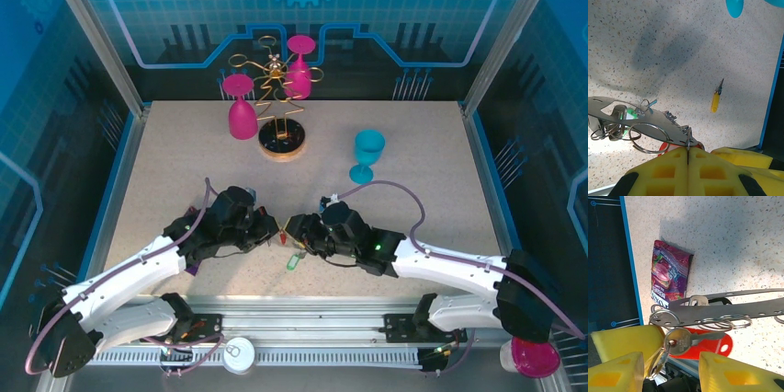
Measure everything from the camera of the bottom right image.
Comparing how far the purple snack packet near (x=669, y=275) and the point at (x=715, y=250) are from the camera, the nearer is the point at (x=715, y=250).
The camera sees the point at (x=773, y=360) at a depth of 23 cm.
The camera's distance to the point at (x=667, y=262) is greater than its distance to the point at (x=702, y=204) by 7 cm.
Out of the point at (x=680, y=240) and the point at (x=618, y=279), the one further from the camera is the point at (x=618, y=279).
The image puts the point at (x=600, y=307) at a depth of 60 cm.
